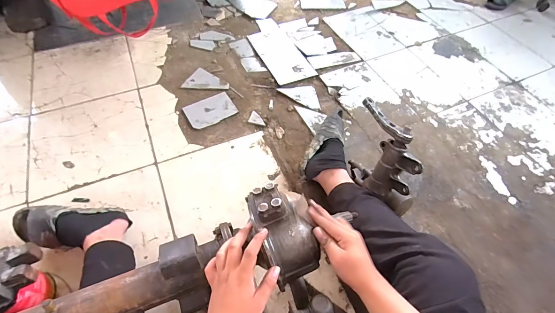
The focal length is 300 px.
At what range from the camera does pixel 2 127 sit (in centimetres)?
104.9

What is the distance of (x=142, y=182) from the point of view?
982mm

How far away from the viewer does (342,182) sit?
893 millimetres

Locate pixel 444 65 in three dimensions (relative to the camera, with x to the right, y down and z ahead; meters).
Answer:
(0.749, -0.408, 1.327)

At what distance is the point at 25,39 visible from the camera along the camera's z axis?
1.247 m

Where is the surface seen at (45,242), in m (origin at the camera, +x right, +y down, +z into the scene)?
(-0.622, 0.230, 0.798)

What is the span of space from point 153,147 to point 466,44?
146.2 centimetres

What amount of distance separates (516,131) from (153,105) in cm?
140.4

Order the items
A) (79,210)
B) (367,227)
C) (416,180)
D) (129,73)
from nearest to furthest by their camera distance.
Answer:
(367,227) → (79,210) → (416,180) → (129,73)

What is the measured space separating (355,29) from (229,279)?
135.4 centimetres

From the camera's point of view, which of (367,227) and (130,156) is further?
(130,156)

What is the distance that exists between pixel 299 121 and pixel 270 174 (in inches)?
9.95

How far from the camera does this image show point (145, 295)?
1.678 ft

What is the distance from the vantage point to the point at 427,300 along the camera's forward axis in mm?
523

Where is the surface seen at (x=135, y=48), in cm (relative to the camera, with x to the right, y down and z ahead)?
(-61.2, -46.5, 128.4)

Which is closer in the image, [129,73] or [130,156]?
[130,156]

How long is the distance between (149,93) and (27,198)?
528mm

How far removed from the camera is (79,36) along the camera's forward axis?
4.305ft

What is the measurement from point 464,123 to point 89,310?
1297mm

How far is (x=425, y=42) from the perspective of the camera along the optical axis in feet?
4.607

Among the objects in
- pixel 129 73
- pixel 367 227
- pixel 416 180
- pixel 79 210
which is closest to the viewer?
pixel 367 227

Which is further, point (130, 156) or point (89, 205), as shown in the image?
point (130, 156)

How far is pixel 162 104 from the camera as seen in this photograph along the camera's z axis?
1156 mm
